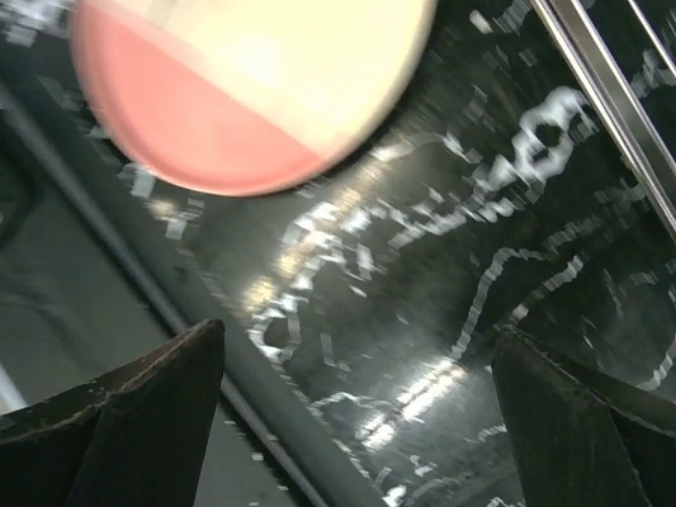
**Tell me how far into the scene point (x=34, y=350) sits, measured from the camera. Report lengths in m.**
Approximately 0.329m.

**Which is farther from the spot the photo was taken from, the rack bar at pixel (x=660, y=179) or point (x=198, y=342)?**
The more distant is the rack bar at pixel (x=660, y=179).

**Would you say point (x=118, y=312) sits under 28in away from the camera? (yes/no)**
Yes

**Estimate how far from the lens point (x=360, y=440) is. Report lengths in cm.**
It's about 25.7cm away.

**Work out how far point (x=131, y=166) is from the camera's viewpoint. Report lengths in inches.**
Estimated at 12.1in.

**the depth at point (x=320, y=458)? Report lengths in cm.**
Somewhere near 26.6cm.

